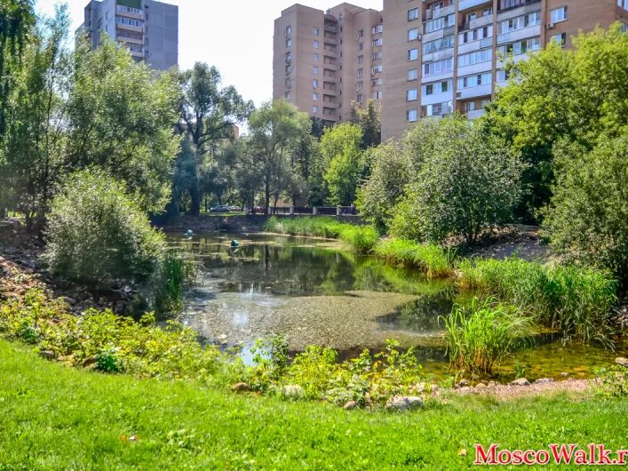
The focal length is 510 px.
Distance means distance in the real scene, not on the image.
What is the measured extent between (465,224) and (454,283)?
19.6 ft

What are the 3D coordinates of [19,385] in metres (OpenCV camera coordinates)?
(-3.84, 1.95, 6.56)

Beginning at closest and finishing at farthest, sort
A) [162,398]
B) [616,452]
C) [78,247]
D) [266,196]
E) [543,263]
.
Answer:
[616,452], [162,398], [78,247], [543,263], [266,196]

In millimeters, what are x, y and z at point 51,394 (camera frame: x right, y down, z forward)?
(-3296, 1994, 6345)

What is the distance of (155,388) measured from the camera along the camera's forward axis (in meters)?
7.01

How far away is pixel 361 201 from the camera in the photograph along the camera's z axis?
144ft

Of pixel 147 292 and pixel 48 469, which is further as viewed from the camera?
pixel 147 292

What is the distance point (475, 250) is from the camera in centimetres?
2925

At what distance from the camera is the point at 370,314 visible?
17469 millimetres

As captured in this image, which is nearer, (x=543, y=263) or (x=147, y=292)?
(x=147, y=292)

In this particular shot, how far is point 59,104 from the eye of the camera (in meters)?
24.0

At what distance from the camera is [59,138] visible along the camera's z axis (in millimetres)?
24636

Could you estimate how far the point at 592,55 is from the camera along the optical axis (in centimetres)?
2978

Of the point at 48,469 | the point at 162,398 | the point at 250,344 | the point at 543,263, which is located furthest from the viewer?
the point at 543,263

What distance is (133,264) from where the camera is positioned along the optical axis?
17.1 meters

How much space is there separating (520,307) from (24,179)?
2142cm

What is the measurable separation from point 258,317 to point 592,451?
11796 mm

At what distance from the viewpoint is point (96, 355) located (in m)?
8.67

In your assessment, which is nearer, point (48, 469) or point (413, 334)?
point (48, 469)

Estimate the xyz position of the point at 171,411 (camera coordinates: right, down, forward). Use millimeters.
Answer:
(-1714, 2114, 6121)

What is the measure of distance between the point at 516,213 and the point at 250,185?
35.9 m

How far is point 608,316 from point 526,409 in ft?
33.4

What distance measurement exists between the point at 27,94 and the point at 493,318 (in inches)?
826
